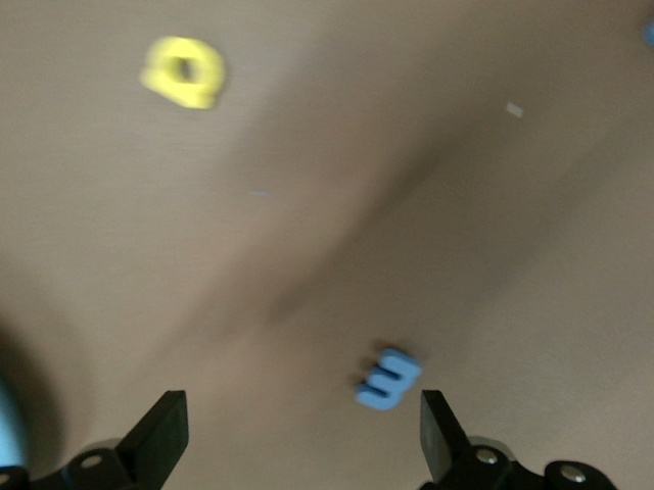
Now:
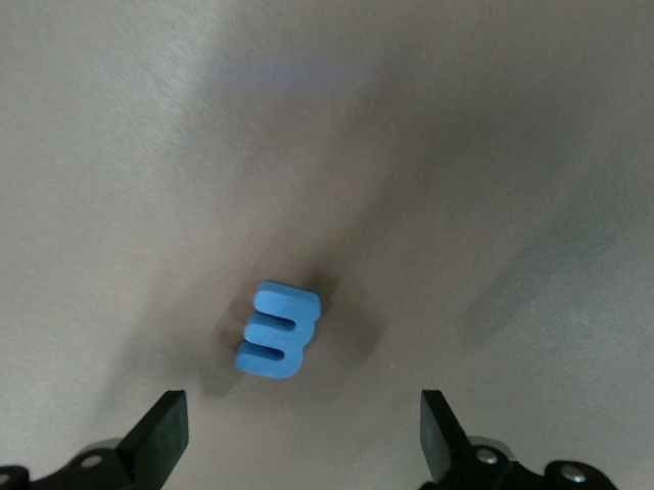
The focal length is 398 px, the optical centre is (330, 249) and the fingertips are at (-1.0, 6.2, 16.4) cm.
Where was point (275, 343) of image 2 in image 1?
[385, 387]
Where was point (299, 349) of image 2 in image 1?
[399, 392]
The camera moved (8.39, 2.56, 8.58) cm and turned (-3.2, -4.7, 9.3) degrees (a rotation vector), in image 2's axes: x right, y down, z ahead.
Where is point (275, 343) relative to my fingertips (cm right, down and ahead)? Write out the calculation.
Same point in image 1: (385, 387)
Lens distortion: small
Corrected for the turn = (385, 387) rotated by (3.2, 4.7, -9.3) degrees = (437, 351)
Disparity in x = 437 − 275 = 162 px
Pixels from centre = 437 − 330 = 107 px
Depth = (focal length × move right − pixels from centre × move ahead) / disparity = (398 × 8.39 − 107 × 8.58) / 162 = (3339.22 − 918.06) / 162 = 2421.16 / 162 = 14.9 cm
Right of the camera = (x − centre x) × depth / focal length = (275 − 330) × 14.9 / 398 = -2.1 cm
Down from the camera = (y − centre y) × depth / focal length = (343 − 249) × 14.9 / 398 = 3.5 cm
Offset = (right, down, depth) − fingertips = (-2.1, 3.5, 14.9) − (-1.0, 6.2, 16.4) = (-1.1, -2.7, -1.5) cm
Is that point where the fingertips would close? no
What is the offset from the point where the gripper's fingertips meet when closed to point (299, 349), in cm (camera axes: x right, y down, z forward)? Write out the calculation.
Same point in image 1: (399, 392)
Lens distortion: small
Corrected for the turn = (399, 392) rotated by (3.2, 4.7, -9.3) degrees = (452, 354)
Disparity in x = 452 − 299 = 153 px
Pixels from centre = 452 − 330 = 122 px
Depth = (focal length × move right − pixels from centre × move ahead) / disparity = (398 × 8.39 − 122 × 8.58) / 153 = (3339.22 − 1046.76) / 153 = 2292.46 / 153 = 15.0 cm
Right of the camera = (x − centre x) × depth / focal length = (299 − 330) × 15.0 / 398 = -1.2 cm
Down from the camera = (y − centre y) × depth / focal length = (349 − 249) × 15.0 / 398 = 3.8 cm
Offset = (right, down, depth) − fingertips = (-1.2, 3.8, 15.0) − (-1.0, 6.2, 16.4) = (-0.2, -2.4, -1.4) cm
Is that point where the fingertips would close? no
